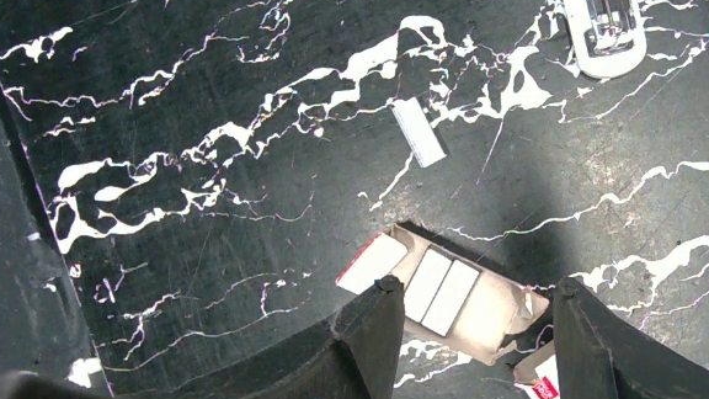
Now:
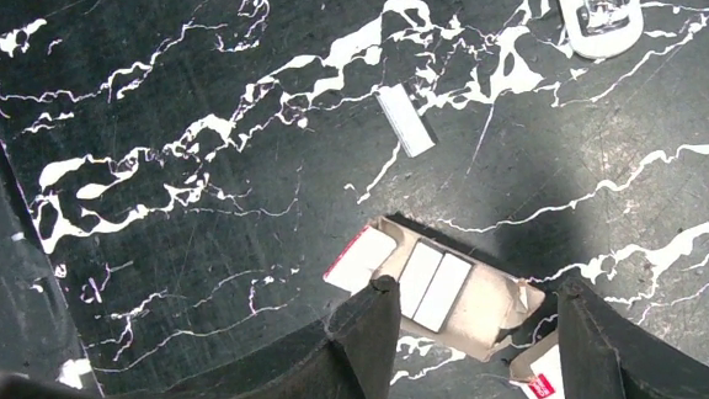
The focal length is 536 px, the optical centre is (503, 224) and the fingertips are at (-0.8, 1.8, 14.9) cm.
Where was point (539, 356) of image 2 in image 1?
[543, 361]
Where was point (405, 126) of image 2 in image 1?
[418, 137]
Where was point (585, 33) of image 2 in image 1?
[592, 54]
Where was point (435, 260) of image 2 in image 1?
[444, 267]
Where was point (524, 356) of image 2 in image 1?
[528, 361]
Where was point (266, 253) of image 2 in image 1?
[279, 257]
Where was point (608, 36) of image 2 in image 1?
[613, 57]
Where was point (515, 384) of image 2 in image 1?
[519, 387]
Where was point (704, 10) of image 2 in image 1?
[704, 36]
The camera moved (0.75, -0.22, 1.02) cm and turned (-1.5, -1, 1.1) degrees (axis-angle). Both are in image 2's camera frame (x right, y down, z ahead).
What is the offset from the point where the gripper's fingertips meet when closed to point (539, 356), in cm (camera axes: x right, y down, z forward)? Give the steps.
Match in image 1: (543, 361)
Lens distortion: small
Corrected for the turn = (543, 361) rotated by (1.5, 1, -1.1) degrees = (555, 345)
Disparity in x = 555 − 539 = 16 px
Pixels from centre = 555 − 503 = 52 px
Depth = (focal length × move right − pixels from centre × move ahead) / disparity = (536 × 0.75 − 52 × 1.02) / 16 = (402 − 53.04) / 16 = 348.96 / 16 = 21.8 cm
Right of the camera = (x − centre x) × depth / focal length = (539 − 503) × 21.8 / 536 = 1.5 cm
Down from the camera = (y − centre y) × depth / focal length = (356 − 224) × 21.8 / 536 = 5.4 cm
From the fingertips = (right, down, depth) − fingertips = (1.5, 5.4, 21.8) − (-0.8, 1.8, 14.9) = (2.3, 3.6, 6.9) cm
Between the fingers? no
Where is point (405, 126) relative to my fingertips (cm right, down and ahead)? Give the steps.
Match in image 1: (418, 137)
Lens distortion: small
Corrected for the turn = (418, 137) rotated by (1.5, 1, -1.1) degrees = (425, 124)
Disparity in x = 425 − 405 = 20 px
Pixels from centre = 425 − 503 = -78 px
Depth = (focal length × move right − pixels from centre × move ahead) / disparity = (536 × 0.75 − (-78) × 1.02) / 20 = (402 − (-79.56)) / 20 = 481.56 / 20 = 24.1 cm
Right of the camera = (x − centre x) × depth / focal length = (405 − 503) × 24.1 / 536 = -4.4 cm
Down from the camera = (y − centre y) × depth / focal length = (126 − 224) × 24.1 / 536 = -4.4 cm
From the fingertips = (right, down, depth) − fingertips = (-4.4, -4.4, 24.1) − (-0.8, 1.8, 14.9) = (-3.6, -6.2, 9.2) cm
Between the fingers? no
